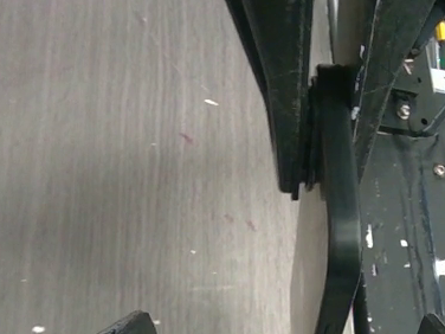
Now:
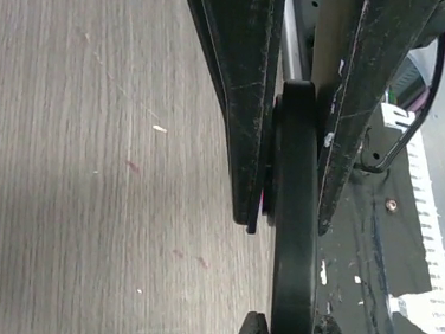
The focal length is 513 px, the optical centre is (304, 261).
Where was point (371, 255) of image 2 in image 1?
[418, 219]
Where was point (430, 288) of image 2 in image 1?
out of view
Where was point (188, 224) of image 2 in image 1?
[238, 190]
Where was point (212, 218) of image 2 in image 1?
[260, 185]
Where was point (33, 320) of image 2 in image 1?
[100, 276]
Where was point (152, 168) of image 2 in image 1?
[204, 140]
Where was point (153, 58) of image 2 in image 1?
[205, 36]
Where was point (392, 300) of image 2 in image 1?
[439, 263]
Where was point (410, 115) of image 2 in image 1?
out of view
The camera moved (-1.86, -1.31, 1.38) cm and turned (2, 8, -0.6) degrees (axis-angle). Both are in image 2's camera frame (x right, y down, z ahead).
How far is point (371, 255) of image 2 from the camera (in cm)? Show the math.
Match in image 1: (418, 219)
Lens distortion: small
Without the rotation = (418, 219) rotated by (-2, -8, 0.6) degrees = (345, 238)
Parallax in x = 345 - 371 = -26 px
Pixels from centre = 345 - 304 = 41 px
Depth = (focal length × move right - pixels from centre × move ahead) / parallax = (513 × (-1.86) - 41 × 1.38) / (-26) = (-954.18 - 56.58) / (-26) = -1010.76 / (-26) = 38.9 cm
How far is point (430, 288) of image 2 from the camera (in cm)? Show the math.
Match in image 1: out of view, so can't triangulate
Depth by eye ≈ 40.2 cm
